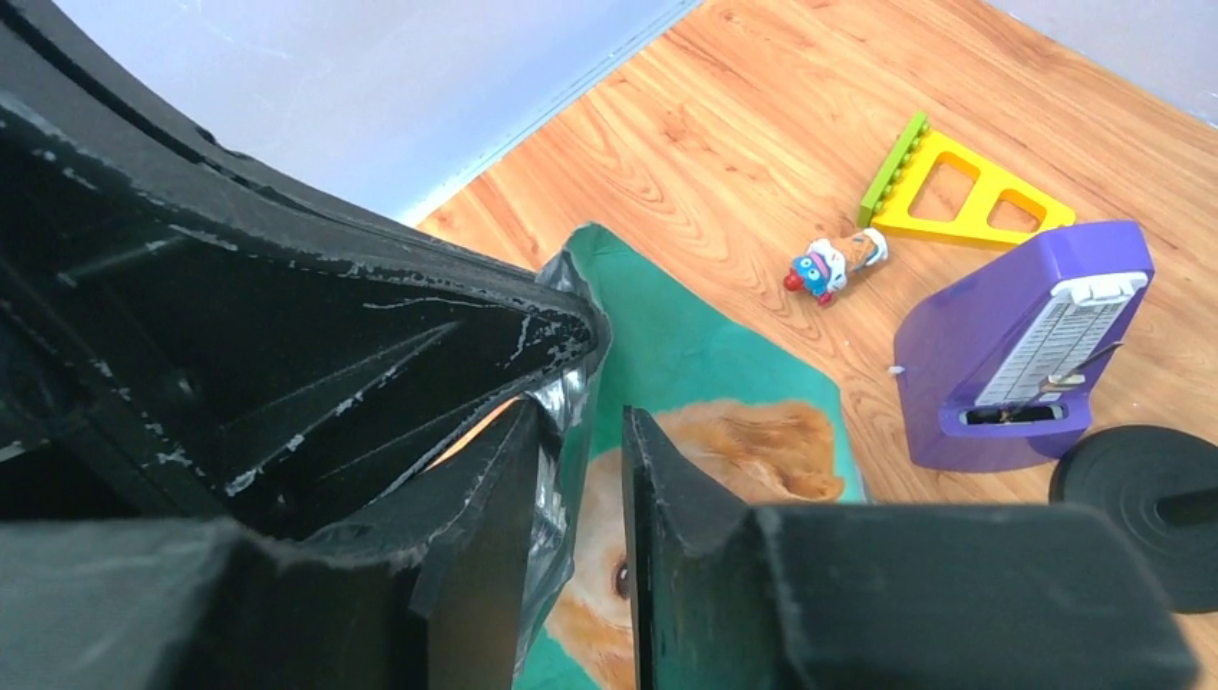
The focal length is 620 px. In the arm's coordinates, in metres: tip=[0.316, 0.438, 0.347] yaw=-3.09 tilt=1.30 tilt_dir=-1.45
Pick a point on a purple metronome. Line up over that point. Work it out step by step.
Purple metronome: pixel (1009, 341)
Where the gripper would land: (578, 416)
Gap right in the picture: about 0.164 m
Gap up in the picture: about 0.077 m
Picture right, in the arm's axes = (cos(yaw), sin(yaw)) = (cos(-3.09), sin(-3.09)) = (-0.999, -0.052)
Picture up, in the arm's axes = (-sin(yaw), cos(yaw)) = (0.052, -0.999)
Move = gap right * picture right + gap up * picture up = 0.164 * (-0.999, -0.052) + 0.077 * (0.052, -0.999) = (-0.160, -0.085) m
Target = tip + move = (0.316, 0.438) + (-0.160, -0.085) = (0.156, 0.353) m
Distance to move = sqrt((-0.160)^2 + (-0.085)^2) = 0.181 m
Lined up before the move (within 0.02 m)? 0.181 >= 0.02, so no
